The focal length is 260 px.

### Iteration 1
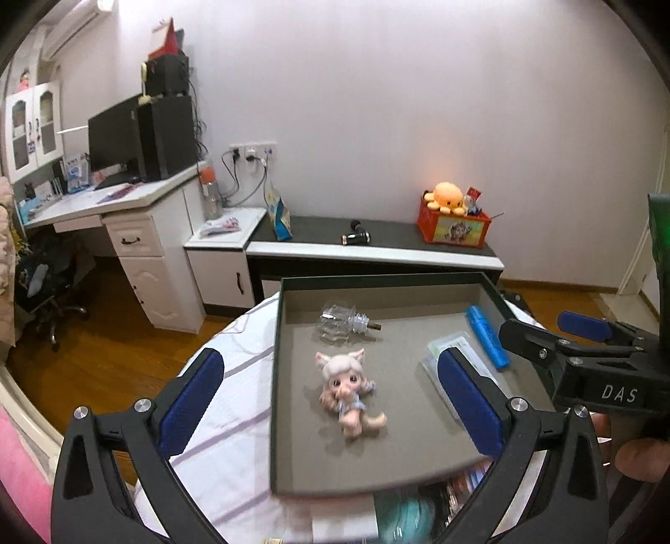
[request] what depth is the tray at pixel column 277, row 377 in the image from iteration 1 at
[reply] Close to 21.2 centimeters.
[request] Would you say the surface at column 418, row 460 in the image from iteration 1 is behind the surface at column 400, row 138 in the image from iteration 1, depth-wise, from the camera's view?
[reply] no

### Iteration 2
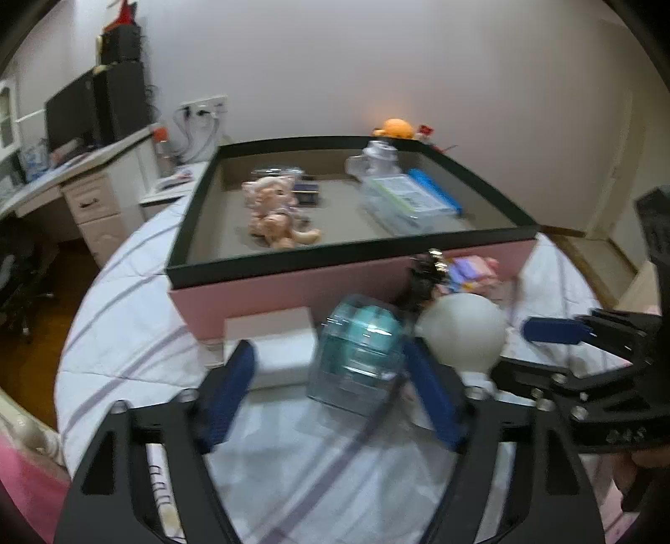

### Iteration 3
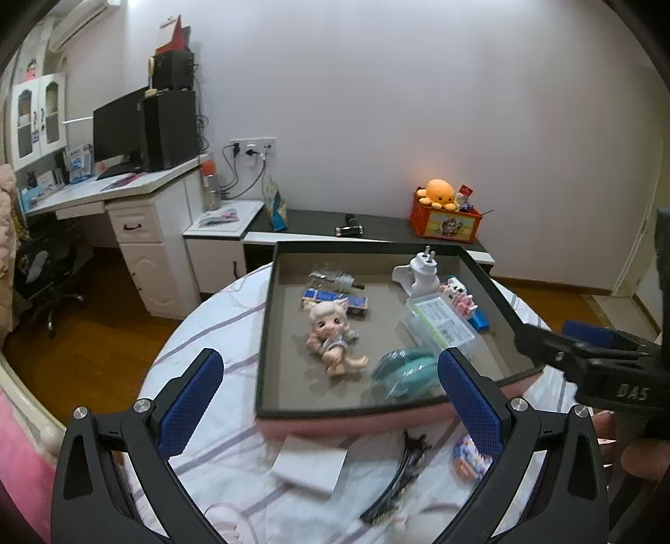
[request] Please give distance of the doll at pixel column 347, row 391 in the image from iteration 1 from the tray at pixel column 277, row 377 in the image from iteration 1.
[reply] About 6.3 centimeters, straight-line.
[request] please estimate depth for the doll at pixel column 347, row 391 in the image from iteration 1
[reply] The camera is 20.4 centimeters from the doll at pixel column 347, row 391 in the image from iteration 1.

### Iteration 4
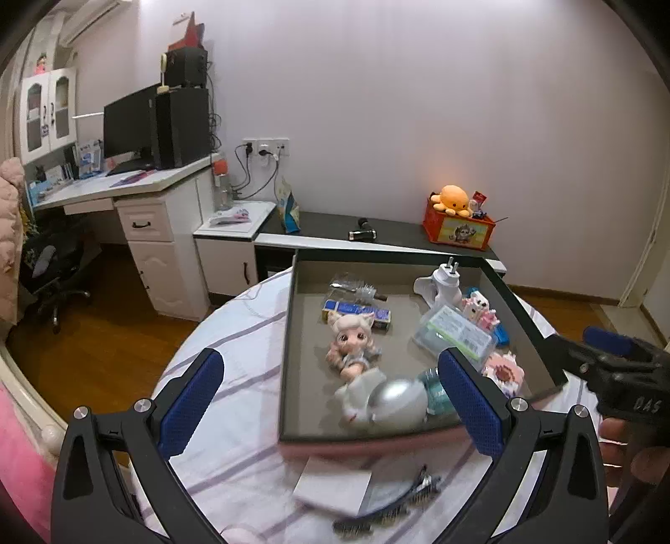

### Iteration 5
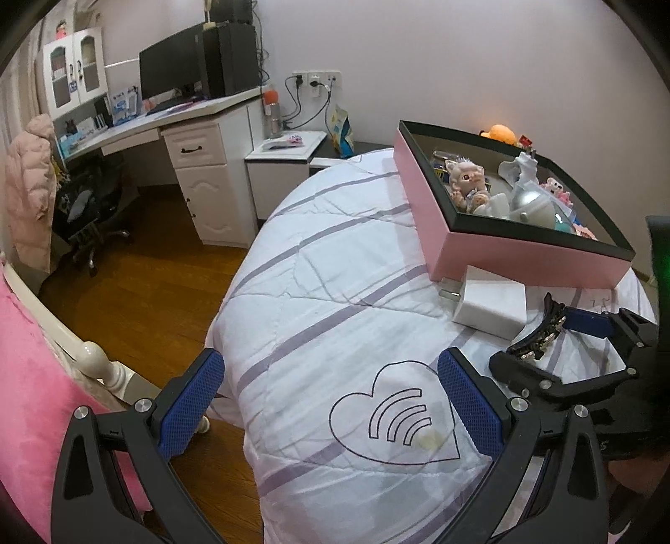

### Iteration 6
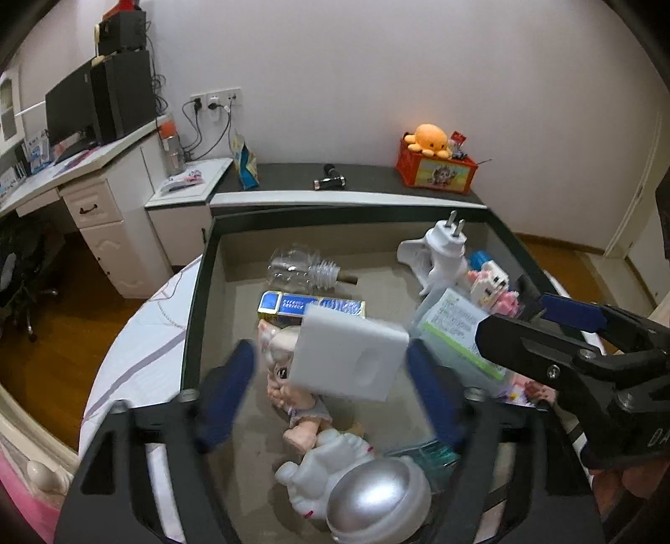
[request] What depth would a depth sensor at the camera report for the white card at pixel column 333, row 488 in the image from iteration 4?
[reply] 13.6 centimeters or so.
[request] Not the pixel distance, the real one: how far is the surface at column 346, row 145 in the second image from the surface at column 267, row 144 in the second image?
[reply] It's about 10.3 centimeters.
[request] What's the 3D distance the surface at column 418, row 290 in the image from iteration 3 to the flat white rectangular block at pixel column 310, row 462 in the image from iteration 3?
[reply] Looks like 23.9 centimeters.
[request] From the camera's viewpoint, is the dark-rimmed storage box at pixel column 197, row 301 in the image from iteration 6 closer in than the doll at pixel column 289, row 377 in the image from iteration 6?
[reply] no
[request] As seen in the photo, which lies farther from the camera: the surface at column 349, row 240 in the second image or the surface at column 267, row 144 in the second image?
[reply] The surface at column 267, row 144 in the second image lies farther out.
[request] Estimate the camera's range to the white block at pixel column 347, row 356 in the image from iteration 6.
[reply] 9.5 centimeters, roughly.
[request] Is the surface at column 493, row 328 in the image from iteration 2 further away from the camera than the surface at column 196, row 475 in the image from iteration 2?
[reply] yes
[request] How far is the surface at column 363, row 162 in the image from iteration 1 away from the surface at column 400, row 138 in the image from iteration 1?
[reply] Around 21.4 centimeters.
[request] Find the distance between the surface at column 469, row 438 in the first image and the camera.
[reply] Depth: 19.1 centimeters.
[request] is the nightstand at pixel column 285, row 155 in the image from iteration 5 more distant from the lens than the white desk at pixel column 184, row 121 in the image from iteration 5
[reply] yes
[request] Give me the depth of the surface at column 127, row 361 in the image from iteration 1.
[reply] It's about 92.6 centimeters away.
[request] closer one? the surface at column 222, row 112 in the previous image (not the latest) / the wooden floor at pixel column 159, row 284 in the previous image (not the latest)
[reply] The surface at column 222, row 112 in the previous image (not the latest) is nearer.
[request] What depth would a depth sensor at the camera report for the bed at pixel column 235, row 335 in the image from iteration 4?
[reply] The camera is 26.8 centimeters from the bed at pixel column 235, row 335 in the image from iteration 4.
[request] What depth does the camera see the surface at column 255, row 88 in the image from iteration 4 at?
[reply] 98.0 centimeters.
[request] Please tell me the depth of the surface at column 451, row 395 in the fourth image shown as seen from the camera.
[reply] Roughly 9.0 centimeters.
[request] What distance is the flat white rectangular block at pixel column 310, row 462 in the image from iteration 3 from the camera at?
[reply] 15.4 centimeters, roughly.
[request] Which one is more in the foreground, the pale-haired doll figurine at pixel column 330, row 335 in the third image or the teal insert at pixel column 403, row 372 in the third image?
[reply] The teal insert.
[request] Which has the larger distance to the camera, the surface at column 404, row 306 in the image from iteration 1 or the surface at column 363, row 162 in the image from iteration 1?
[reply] Looks like the surface at column 363, row 162 in the image from iteration 1.
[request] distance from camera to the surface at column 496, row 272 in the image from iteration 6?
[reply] Looks like 18.7 centimeters.
